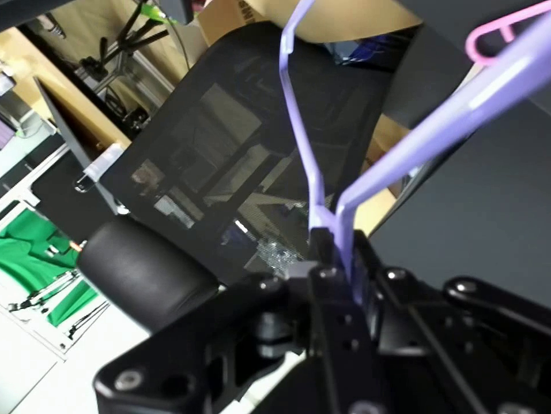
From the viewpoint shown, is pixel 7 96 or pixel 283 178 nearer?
pixel 283 178

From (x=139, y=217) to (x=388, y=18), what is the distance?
58.5 cm

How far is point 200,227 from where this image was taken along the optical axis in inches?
32.40

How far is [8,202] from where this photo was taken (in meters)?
2.280

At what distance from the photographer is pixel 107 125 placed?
4.358ft

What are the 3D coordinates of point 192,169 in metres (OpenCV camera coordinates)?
(-0.170, -0.077, 0.864)

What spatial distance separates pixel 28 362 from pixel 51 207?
7.011ft

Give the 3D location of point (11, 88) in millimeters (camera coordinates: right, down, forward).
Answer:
(-1113, -502, 1755)

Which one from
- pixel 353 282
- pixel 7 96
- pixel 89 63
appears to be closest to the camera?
pixel 353 282

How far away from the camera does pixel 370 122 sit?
0.781m

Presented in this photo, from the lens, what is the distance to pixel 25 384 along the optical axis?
3664mm

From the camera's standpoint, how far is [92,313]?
306.7cm

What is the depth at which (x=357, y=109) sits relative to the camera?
818 millimetres

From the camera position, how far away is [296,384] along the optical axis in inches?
3.43

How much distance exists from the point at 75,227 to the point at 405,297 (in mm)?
2530

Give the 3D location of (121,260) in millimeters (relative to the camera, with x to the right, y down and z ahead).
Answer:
(-274, 95, 746)

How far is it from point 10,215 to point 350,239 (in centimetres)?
297.6

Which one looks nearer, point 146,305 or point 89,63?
point 146,305

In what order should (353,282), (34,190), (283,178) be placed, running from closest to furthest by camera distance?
(353,282) → (283,178) → (34,190)

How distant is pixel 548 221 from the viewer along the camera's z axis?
631 mm

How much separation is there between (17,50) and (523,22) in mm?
1462

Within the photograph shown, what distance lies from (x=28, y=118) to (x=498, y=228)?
12.811ft

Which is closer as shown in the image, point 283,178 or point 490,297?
point 490,297
